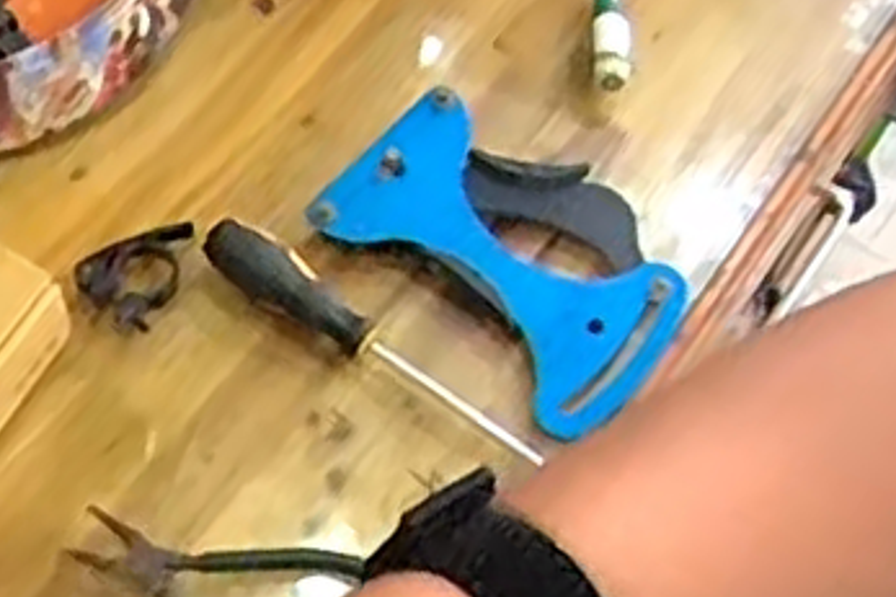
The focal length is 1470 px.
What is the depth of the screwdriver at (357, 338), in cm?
76.1
